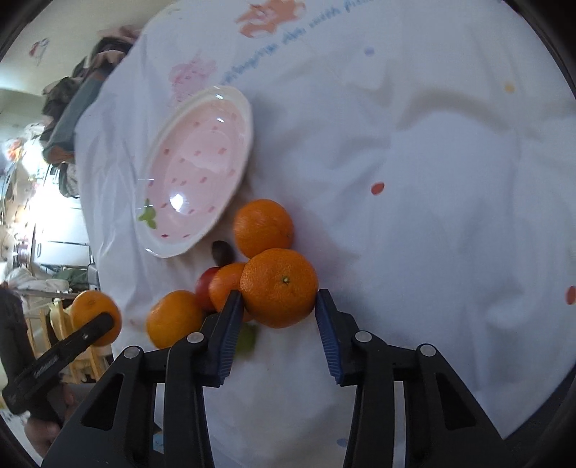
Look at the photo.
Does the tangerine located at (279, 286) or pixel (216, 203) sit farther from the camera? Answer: Pixel (216, 203) is deeper.
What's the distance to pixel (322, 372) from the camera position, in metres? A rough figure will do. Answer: About 0.12 metres from the camera.
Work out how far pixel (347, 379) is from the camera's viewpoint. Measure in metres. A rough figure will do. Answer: 0.06 metres or so.
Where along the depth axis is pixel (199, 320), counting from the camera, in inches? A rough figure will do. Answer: The depth is 7 inches.
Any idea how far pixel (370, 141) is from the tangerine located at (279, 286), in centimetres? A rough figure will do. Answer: Straight line: 12 centimetres.
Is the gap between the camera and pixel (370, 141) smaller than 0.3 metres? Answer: Yes
